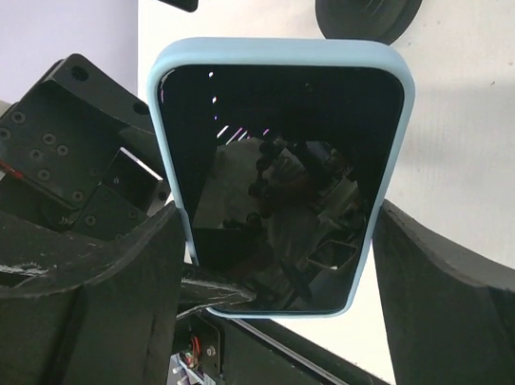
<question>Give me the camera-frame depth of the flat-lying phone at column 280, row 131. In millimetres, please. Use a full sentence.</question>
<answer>From the lens, the flat-lying phone at column 280, row 131 is about 117 mm away.</answer>
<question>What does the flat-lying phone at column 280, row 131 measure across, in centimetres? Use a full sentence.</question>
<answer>The width across the flat-lying phone at column 280, row 131 works out to 7.5 cm.</answer>
